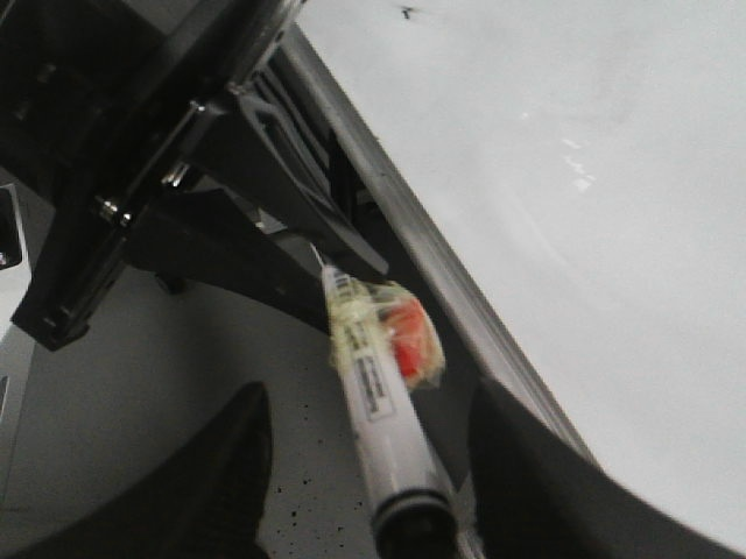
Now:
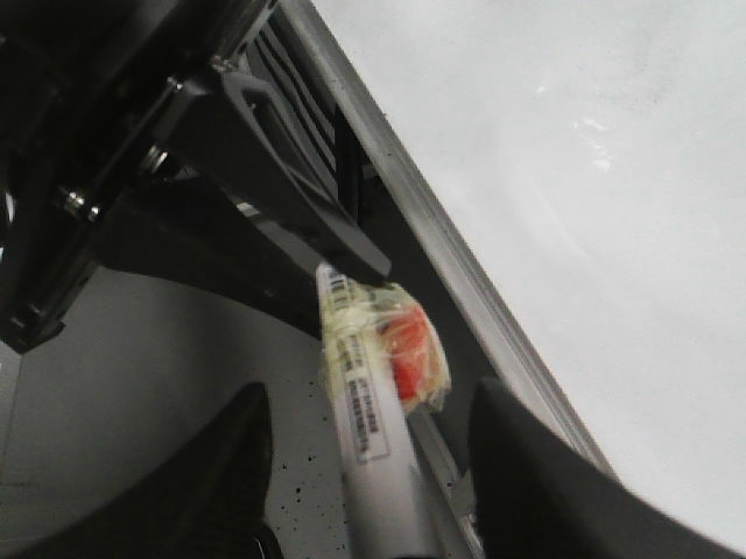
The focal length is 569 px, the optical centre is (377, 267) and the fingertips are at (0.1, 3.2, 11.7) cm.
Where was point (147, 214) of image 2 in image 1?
[174, 222]
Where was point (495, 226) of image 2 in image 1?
[483, 238]
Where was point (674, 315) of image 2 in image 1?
[648, 315]
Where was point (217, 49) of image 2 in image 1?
[231, 76]
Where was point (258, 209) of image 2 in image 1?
[270, 216]
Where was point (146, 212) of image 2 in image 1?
[173, 220]
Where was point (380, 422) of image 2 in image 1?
[386, 389]
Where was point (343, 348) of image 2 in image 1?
[350, 333]
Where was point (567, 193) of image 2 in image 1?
[547, 207]
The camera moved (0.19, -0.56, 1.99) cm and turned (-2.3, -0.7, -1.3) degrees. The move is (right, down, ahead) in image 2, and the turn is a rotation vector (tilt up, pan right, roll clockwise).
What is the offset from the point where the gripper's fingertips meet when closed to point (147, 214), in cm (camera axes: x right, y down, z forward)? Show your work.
Same point in image 1: (174, 222)
Lens distortion: small
Corrected for the turn = (174, 222) rotated by (2.3, 0.7, 1.3) degrees = (182, 195)
Parallax in x = 182 - 147 = 35 px
Pixels from centre = 182 - 377 = -195 px
Depth = (focal length · move right - pixels from centre · move ahead) / parallax = (569 · 0.19 - (-195) · 1.99) / 35 = (108.11 - (-388.05)) / 35 = 496.16 / 35 = 14.2 cm
Right of the camera = (x - centre x) · depth / focal length = (147 - 377) · 14.2 / 569 = -5.7 cm
Down from the camera = (y - centre y) · depth / focal length = (214 - 267) · 14.2 / 569 = -1.3 cm
From the fingertips = (right, down, depth) - fingertips = (-5.7, -1.3, 14.2) - (0.1, 3.2, 11.7) = (-5.8, -4.5, 2.5) cm
If I closed now, would that point be between the fingertips? no
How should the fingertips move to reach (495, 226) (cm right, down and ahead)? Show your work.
Same point in image 1: (483, 238)
Lens distortion: small
Corrected for the turn = (483, 238) rotated by (2.3, 0.7, 1.3) degrees = (491, 217)
Parallax in y = 217 - 226 = -9 px, too small to triangulate
Depth by eye ≈ 26.1 cm
Right of the camera = (x - centre x) · depth / focal length = (495 - 377) · 26.1 / 569 = 5.4 cm
Down from the camera = (y - centre y) · depth / focal length = (226 - 267) · 26.1 / 569 = -1.9 cm
From the fingertips = (right, down, depth) - fingertips = (5.4, -1.9, 26.1) - (0.1, 3.2, 11.7) = (5.3, -5.1, 14.4) cm
If I closed now, would that point be between the fingertips? no
